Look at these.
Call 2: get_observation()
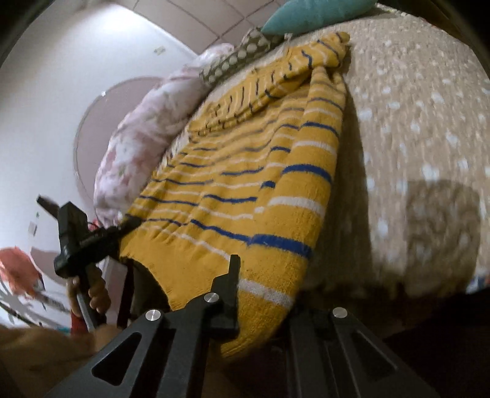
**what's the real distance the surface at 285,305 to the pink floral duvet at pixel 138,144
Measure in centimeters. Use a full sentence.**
Measured point to point, the surface at 285,305 and the pink floral duvet at pixel 138,144 are 79.6 centimeters apart.

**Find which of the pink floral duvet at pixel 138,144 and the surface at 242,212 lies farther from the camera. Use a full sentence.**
Comparing how far the pink floral duvet at pixel 138,144 and the surface at 242,212 are from the camera, the farther is the pink floral duvet at pixel 138,144.

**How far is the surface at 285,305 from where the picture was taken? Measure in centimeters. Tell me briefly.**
The surface at 285,305 sits 7.4 centimeters from the camera.

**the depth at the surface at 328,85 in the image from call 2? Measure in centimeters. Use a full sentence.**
The surface at 328,85 in the image from call 2 lies at roughly 15.2 centimeters from the camera.

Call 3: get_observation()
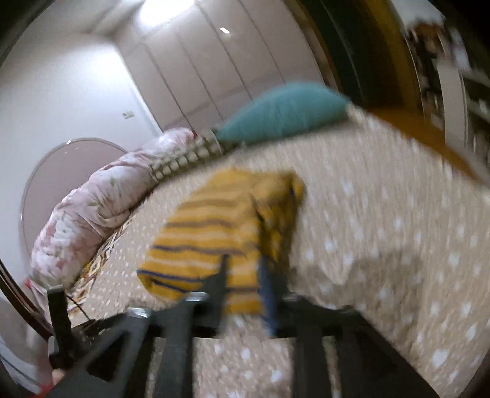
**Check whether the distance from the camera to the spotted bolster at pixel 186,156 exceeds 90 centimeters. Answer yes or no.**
No

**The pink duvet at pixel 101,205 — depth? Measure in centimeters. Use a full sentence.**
Looking through the camera, the pink duvet at pixel 101,205 is about 59.8 centimeters away.

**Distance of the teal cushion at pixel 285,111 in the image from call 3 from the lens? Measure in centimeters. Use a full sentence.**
The teal cushion at pixel 285,111 in the image from call 3 is at a depth of 46.7 centimeters.

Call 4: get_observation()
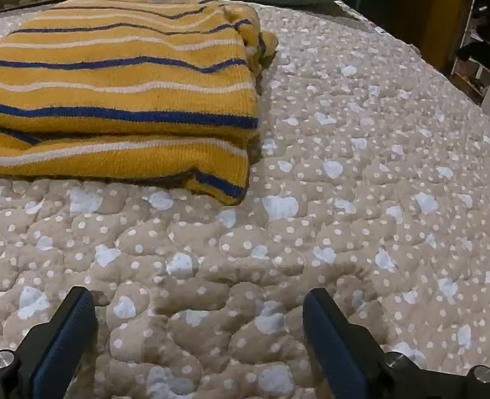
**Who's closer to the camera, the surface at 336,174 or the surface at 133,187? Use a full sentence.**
Looking at the surface at 336,174 and the surface at 133,187, what sits nearer the lens is the surface at 133,187.

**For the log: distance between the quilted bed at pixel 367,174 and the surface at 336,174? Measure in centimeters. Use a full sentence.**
The distance from the quilted bed at pixel 367,174 to the surface at 336,174 is 2.2 centimeters.

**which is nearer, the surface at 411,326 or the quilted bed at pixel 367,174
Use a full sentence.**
Between the surface at 411,326 and the quilted bed at pixel 367,174, the lens is nearest to the surface at 411,326.

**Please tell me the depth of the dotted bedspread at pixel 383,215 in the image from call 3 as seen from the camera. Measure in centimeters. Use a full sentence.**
Looking through the camera, the dotted bedspread at pixel 383,215 in the image from call 3 is about 18.9 centimeters away.

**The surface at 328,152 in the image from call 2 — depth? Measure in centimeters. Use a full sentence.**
The camera sees the surface at 328,152 in the image from call 2 at a depth of 10.9 centimeters.

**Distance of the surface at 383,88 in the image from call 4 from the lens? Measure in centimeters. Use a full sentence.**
The estimated depth of the surface at 383,88 in the image from call 4 from the camera is 28.5 centimeters.

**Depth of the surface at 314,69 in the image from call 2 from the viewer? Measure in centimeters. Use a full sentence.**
The range from the camera to the surface at 314,69 in the image from call 2 is 18.1 centimeters.

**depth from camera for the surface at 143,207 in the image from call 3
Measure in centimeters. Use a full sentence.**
Relative to the camera, the surface at 143,207 in the image from call 3 sits at a depth of 66.6 centimeters.

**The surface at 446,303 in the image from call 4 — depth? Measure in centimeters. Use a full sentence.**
In camera coordinates, the surface at 446,303 in the image from call 4 has a depth of 13.5 centimeters.

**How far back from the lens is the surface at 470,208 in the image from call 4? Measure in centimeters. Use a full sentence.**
Looking through the camera, the surface at 470,208 in the image from call 4 is about 18.4 centimeters away.

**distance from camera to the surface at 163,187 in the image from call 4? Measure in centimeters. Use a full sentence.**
The surface at 163,187 in the image from call 4 has a depth from the camera of 16.3 centimeters.

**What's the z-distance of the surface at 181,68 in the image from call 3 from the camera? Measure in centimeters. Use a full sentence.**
The distance between the lens and the surface at 181,68 in the image from call 3 is 169.2 centimeters.

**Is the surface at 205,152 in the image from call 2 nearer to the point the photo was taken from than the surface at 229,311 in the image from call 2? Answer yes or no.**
No

